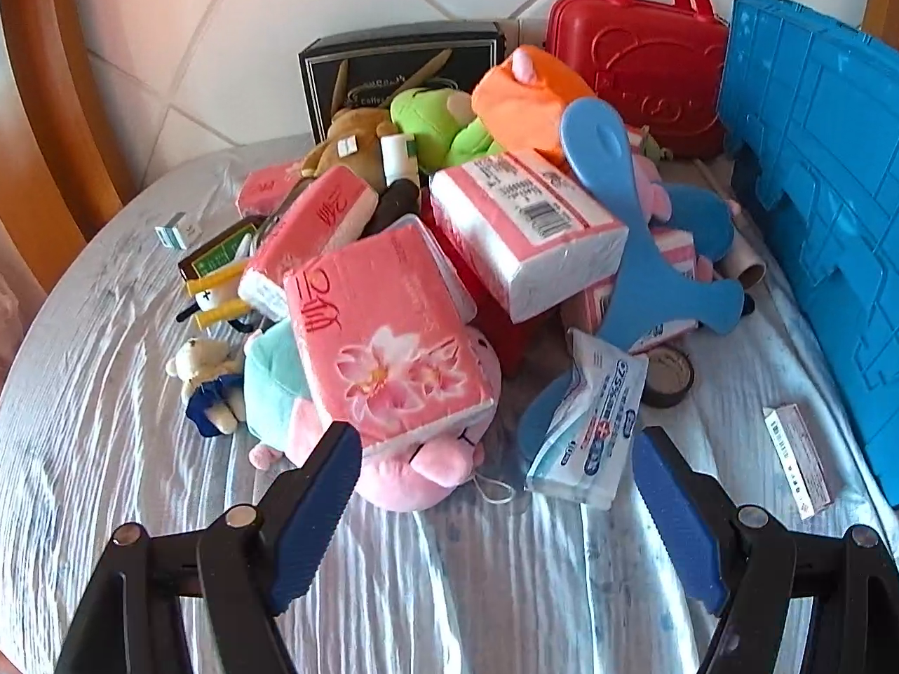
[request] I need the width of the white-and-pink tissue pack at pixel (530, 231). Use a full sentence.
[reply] The estimated width of the white-and-pink tissue pack at pixel (530, 231) is 0.090m.
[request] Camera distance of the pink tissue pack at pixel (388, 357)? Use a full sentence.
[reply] From the viewpoint of this photo, the pink tissue pack at pixel (388, 357) is 0.207m away.
